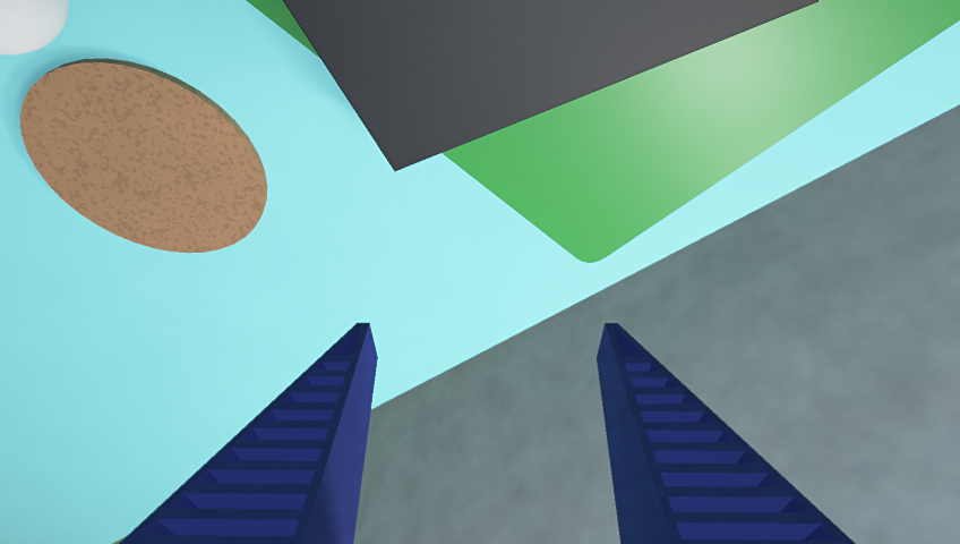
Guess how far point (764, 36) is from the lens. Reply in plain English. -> From the viewpoint of this photo, point (764, 36) is 20.8 centimetres away.
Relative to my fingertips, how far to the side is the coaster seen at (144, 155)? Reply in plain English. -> Measured left/right from the fingertips, the coaster sits 15.5 centimetres left.
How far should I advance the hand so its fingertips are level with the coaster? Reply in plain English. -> In the pointing direction, the distance still to close between the jaws and the coaster is 11.7 centimetres.
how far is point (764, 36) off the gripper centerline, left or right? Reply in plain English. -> Measured sideways from the fingers, the position of point (764, 36) is 11.1 centimetres right.
